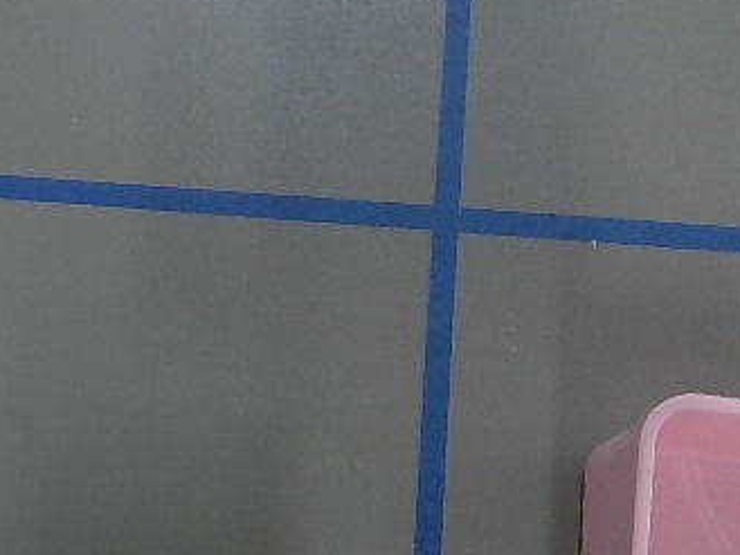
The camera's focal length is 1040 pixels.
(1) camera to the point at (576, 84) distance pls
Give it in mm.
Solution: Approximately 430 mm.
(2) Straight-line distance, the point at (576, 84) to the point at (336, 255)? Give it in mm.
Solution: Roughly 120 mm.
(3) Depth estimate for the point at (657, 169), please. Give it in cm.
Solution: The depth is 42.5 cm.
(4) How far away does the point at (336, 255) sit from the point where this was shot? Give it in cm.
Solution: It's 41.3 cm away.
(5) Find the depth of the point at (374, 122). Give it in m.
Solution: About 0.423 m.
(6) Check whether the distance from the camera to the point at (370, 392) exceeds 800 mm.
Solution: no
